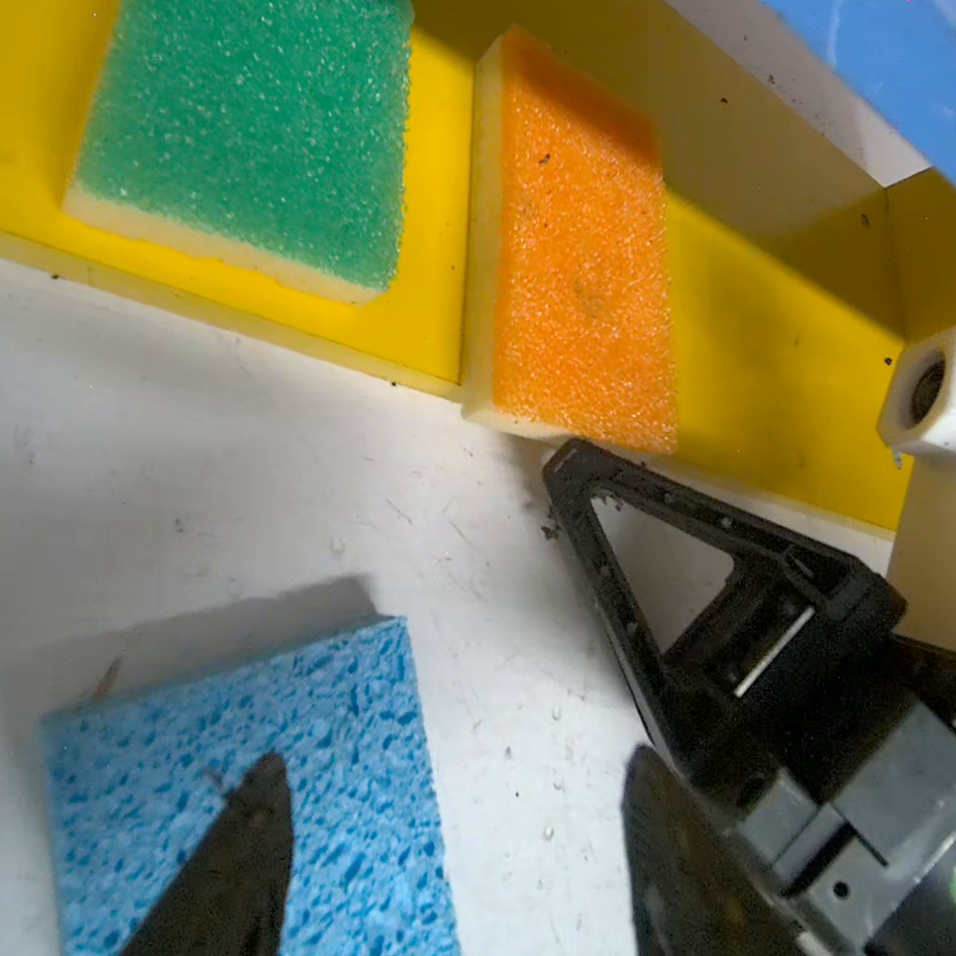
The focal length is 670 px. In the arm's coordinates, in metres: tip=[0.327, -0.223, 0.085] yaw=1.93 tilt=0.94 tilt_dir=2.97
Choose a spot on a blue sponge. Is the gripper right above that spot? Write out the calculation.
Blue sponge: pixel (145, 759)
Where the gripper would land: (286, 730)
Error right in the picture: about -0.028 m
Error up in the picture: about -0.002 m
Picture right, in the arm's axes = (cos(yaw), sin(yaw)) = (cos(1.93), sin(1.93)) = (-0.352, 0.936)
Picture up, in the arm's axes = (-sin(yaw), cos(yaw)) = (-0.936, -0.352)
Move = error right * picture right + error up * picture up = -0.028 * (-0.352, 0.936) + (-0.002) * (-0.936, -0.352) = (0.012, -0.026) m
New position = tip + move = (0.327, -0.223) + (0.012, -0.026) = (0.339, -0.249) m
Distance to move = sqrt(0.012^2 + (-0.026)^2) = 0.029 m
Lined up (within 0.02 m)? 0.029 >= 0.02, so no
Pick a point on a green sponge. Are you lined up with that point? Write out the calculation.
Green sponge: pixel (244, 144)
Where the gripper would land: (286, 730)
Error right in the picture: about -0.026 m
Error up in the picture: about 0.113 m
Picture right, in the arm's axes = (cos(yaw), sin(yaw)) = (cos(1.93), sin(1.93)) = (-0.352, 0.936)
Picture up, in the arm's axes = (-sin(yaw), cos(yaw)) = (-0.936, -0.352)
Move = error right * picture right + error up * picture up = -0.026 * (-0.352, 0.936) + 0.113 * (-0.936, -0.352) = (-0.097, -0.064) m
New position = tip + move = (0.327, -0.223) + (-0.097, -0.064) = (0.230, -0.287) m
Distance to move = sqrt((-0.097)^2 + (-0.064)^2) = 0.116 m
Lined up (within 0.02 m)? 0.116 >= 0.02, so no
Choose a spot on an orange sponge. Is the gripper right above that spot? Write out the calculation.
Orange sponge: pixel (568, 271)
Where the gripper would land: (286, 730)
Error right in the picture: about 0.069 m
Error up in the picture: about 0.111 m
Picture right, in the arm's axes = (cos(yaw), sin(yaw)) = (cos(1.93), sin(1.93)) = (-0.352, 0.936)
Picture up, in the arm's axes = (-sin(yaw), cos(yaw)) = (-0.936, -0.352)
Move = error right * picture right + error up * picture up = 0.069 * (-0.352, 0.936) + 0.111 * (-0.936, -0.352) = (-0.128, 0.026) m
New position = tip + move = (0.327, -0.223) + (-0.128, 0.026) = (0.199, -0.197) m
Distance to move = sqrt((-0.128)^2 + 0.026^2) = 0.131 m
Lined up (within 0.02 m)? 0.131 >= 0.02, so no
